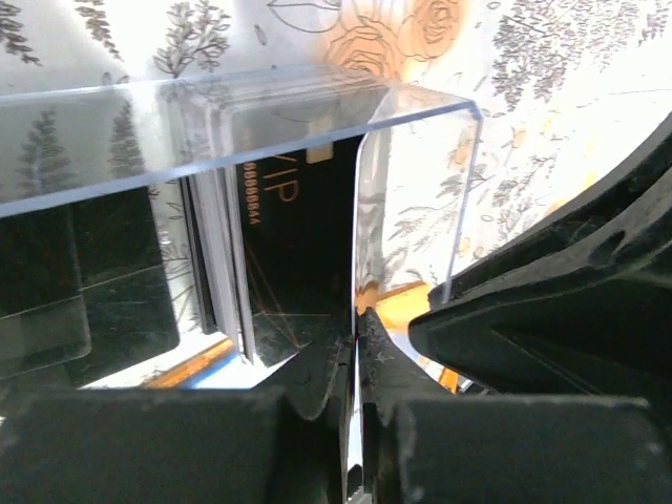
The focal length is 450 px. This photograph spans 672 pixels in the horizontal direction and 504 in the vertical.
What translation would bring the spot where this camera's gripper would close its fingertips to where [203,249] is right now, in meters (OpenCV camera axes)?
(-0.050, -0.021, 0.003)

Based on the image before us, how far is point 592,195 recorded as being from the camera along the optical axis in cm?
10.9

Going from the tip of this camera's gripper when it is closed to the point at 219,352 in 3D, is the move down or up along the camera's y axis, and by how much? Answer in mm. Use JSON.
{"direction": "down", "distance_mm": 20}

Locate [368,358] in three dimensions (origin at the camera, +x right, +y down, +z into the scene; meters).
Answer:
(0.007, 0.023, 0.097)

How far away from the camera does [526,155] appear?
259 millimetres

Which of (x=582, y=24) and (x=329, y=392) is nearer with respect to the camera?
(x=329, y=392)

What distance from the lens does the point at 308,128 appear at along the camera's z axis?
10.3 centimetres

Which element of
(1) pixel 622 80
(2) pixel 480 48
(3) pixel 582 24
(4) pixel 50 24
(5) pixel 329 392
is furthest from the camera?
(1) pixel 622 80

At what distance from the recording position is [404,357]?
9.7 cm

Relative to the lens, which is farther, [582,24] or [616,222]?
[582,24]

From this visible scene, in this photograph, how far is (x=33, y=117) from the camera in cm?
10.2

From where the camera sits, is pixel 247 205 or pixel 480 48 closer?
pixel 247 205

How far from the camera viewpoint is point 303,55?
0.481 feet

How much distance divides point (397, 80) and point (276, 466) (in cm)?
16.2

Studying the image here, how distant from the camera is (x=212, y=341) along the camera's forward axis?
179 millimetres

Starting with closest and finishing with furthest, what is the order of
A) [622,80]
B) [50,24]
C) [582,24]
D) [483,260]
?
1. [50,24]
2. [483,260]
3. [582,24]
4. [622,80]

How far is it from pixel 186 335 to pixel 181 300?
0.02m

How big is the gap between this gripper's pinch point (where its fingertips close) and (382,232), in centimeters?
7.0

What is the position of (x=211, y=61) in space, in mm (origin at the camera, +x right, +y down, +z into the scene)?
(-35, -54, 131)

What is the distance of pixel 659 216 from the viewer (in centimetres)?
6.7

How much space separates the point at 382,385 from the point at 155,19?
0.11 m

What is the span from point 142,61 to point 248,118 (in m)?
0.04

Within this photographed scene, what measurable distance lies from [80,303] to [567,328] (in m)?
0.13

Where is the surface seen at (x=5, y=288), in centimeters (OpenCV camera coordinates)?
(-8.7, 1.0, 12.2)

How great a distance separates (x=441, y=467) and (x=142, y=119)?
3.96 inches

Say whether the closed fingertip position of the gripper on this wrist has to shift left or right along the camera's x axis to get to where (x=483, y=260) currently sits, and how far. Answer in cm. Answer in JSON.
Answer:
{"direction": "right", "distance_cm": 4.0}

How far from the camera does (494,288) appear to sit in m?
0.11
